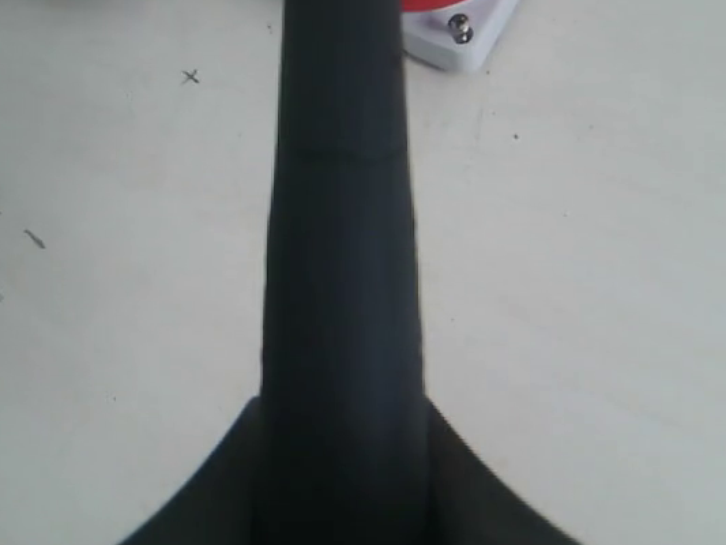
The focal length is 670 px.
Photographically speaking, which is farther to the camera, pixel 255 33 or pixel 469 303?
pixel 255 33

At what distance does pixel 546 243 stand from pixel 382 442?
0.637 ft

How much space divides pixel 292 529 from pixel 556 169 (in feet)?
0.71

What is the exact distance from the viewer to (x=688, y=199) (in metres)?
0.25

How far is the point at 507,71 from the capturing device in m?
0.27

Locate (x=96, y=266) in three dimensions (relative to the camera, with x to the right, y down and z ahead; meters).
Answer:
(-0.121, -0.003, 0.300)

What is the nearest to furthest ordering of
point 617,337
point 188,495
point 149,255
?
1. point 188,495
2. point 617,337
3. point 149,255

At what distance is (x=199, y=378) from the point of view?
28.4 centimetres

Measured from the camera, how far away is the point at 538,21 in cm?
27.2

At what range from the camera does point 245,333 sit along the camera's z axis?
282 millimetres

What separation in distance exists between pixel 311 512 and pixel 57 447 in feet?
0.83

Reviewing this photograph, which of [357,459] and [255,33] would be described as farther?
[255,33]

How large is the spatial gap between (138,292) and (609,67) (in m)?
0.22

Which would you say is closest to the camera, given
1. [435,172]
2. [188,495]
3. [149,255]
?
[188,495]

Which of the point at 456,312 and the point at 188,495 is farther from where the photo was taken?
the point at 456,312

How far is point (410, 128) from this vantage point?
278 millimetres

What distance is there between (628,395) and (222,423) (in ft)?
0.52

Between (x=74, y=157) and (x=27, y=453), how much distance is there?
0.14 meters

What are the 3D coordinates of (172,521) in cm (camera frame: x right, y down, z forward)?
(-2.1, 2.8, 7.5)

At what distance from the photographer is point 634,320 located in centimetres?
25.2

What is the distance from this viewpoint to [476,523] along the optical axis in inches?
3.00

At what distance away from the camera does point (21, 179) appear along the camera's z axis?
1.031 ft

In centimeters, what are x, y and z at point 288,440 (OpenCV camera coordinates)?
(-0.9, 2.1, 8.4)
